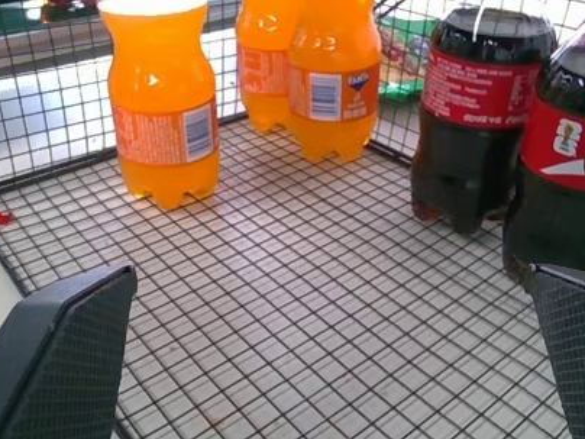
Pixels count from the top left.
**Question:** what is distance of point column 440, row 345 to the camera
**Answer:** 27.0 cm

**Question:** what is distance of point column 316, row 118 to the camera
**Answer:** 39.1 cm

**Question:** what is distance of point column 555, row 370 to the camera
**Answer:** 9.4 cm

**Question:** what is distance of point column 149, row 303 to the camera
**Answer:** 29.3 cm

**Question:** what is distance of point column 54, row 373 to the camera
**Answer:** 6.7 cm

**Question:** what is distance of point column 100, row 426 to the camera
**Answer:** 8.1 cm

